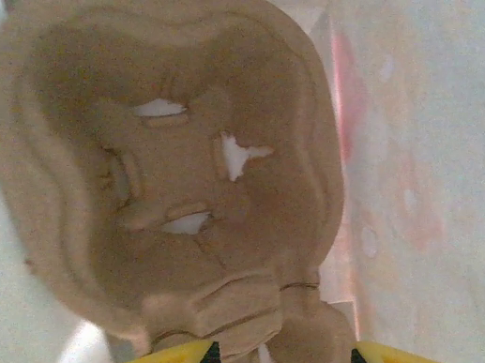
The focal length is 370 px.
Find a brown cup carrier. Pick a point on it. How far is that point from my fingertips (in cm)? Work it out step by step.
Where the fingertips would meet: at (283, 358), depth ~ 9.3 cm
Brown cup carrier: at (135, 53), depth ~ 13.2 cm
Ahead = object depth - fingertip depth = 13.2 - 9.3 = 3.9 cm
Right of the fingertips ~ -5.4 cm
Down from the fingertips ~ -9.7 cm
Total distance = sqrt(ahead**2 + right**2 + down**2) = sqrt(3.9**2 + (-5.4)**2 + (-9.7)**2) = 11.8 cm
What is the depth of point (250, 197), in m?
0.188
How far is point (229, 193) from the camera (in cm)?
18.6
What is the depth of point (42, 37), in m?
0.111
